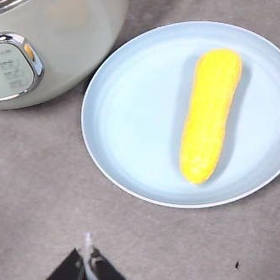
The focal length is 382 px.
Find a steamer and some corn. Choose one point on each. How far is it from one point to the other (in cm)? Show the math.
Steamer: pixel (63, 39), depth ≈ 34.3 cm
Corn: pixel (208, 115), depth ≈ 33.3 cm
Gap in the image plane ≈ 14.4 cm
Depth gap = 34.3 - 33.3 = 1.0 cm
Distance = √(gap in the image plane² + depth gap²) = √(14.4² + 1.0²) = 14.4 cm
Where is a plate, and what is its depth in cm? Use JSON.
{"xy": [130, 124], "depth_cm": 38.2}
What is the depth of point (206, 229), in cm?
32.9
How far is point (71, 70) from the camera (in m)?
0.373
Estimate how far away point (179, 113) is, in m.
0.377
